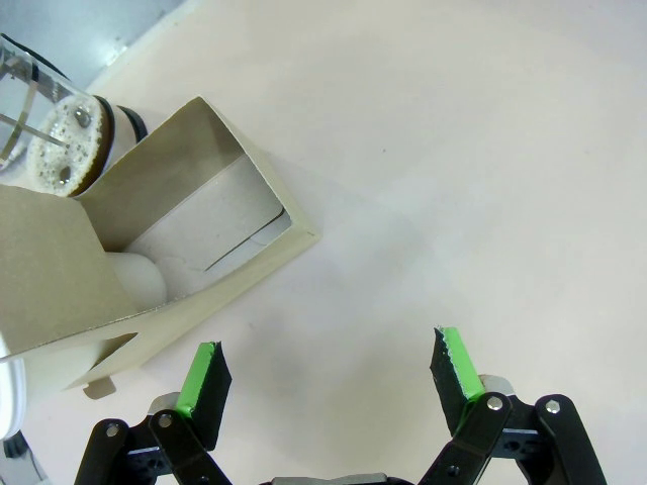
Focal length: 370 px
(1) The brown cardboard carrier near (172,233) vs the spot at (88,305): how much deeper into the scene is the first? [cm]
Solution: 13.1 centimetres
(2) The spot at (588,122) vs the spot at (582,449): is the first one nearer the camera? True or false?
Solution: false
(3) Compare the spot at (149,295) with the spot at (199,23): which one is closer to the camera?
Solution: the spot at (149,295)
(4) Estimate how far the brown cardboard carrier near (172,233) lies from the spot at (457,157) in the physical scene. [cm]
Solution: 21.4 centimetres
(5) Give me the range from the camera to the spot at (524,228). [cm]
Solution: 22.4 centimetres
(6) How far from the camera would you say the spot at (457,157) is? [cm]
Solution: 23.4 centimetres
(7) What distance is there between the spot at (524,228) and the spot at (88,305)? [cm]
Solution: 25.6 centimetres
